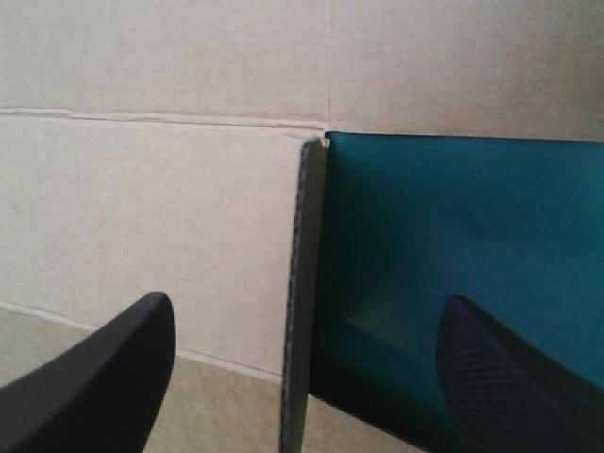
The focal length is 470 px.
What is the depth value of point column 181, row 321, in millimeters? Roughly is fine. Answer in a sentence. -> I'd say 238 mm.
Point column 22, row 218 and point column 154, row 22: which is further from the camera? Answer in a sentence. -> Point column 22, row 218 sits farther back.
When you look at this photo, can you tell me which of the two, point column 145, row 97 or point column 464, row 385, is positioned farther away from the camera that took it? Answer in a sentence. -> Point column 145, row 97, it's more distant.
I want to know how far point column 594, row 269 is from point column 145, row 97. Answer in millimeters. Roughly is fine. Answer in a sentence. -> I get 189 mm.
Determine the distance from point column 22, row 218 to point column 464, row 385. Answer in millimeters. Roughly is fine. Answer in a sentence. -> I'd say 264 mm.
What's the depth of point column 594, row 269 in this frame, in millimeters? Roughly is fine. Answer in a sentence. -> It's 150 mm away.
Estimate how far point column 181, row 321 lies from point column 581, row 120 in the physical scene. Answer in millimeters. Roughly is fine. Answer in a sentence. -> It comes to 194 mm.
